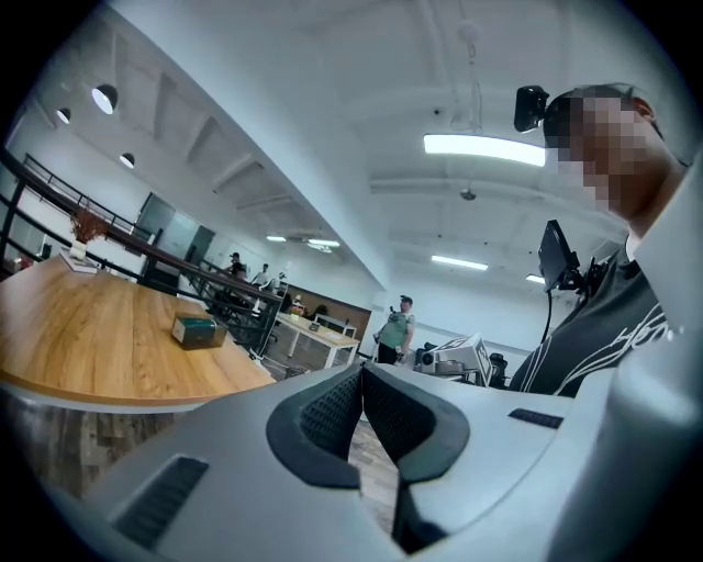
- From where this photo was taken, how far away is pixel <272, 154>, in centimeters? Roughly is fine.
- approx. 143 centimeters
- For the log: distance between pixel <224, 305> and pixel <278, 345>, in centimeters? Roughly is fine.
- approx. 239 centimeters
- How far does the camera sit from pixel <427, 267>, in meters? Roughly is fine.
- approx. 5.33 meters
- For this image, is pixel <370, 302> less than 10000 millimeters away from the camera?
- yes
